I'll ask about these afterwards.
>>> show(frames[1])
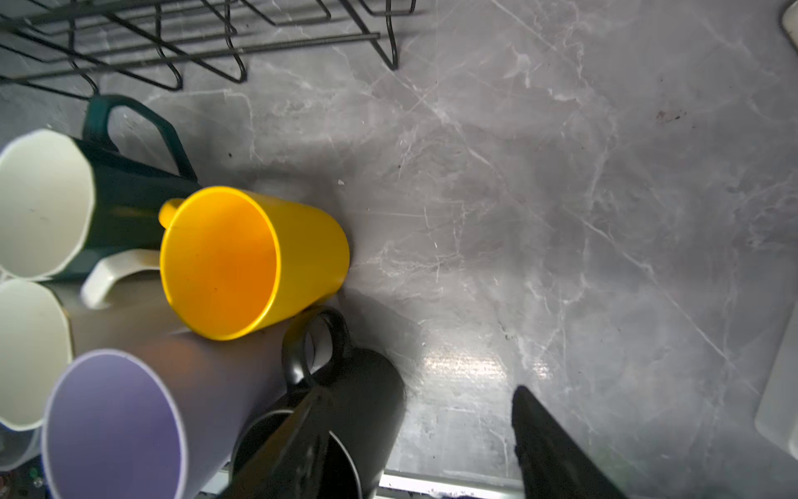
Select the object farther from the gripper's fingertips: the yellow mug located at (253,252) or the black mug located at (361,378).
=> The yellow mug
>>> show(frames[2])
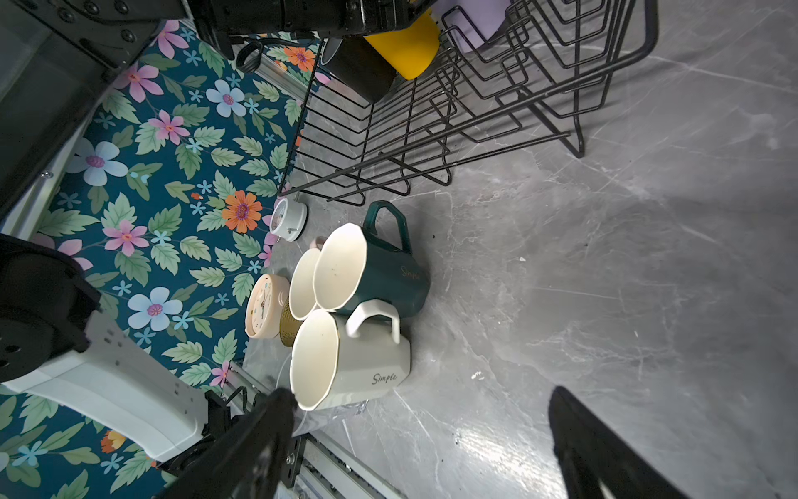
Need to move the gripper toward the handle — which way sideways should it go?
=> Left
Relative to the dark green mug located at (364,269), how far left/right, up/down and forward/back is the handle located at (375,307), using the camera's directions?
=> Right by 9mm, down by 33mm, forward by 8mm
